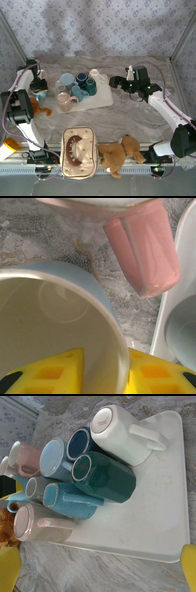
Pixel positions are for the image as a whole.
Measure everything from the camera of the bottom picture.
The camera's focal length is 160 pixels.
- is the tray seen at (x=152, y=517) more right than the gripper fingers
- Yes.
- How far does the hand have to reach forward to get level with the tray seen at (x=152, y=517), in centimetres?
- 17.2 cm.
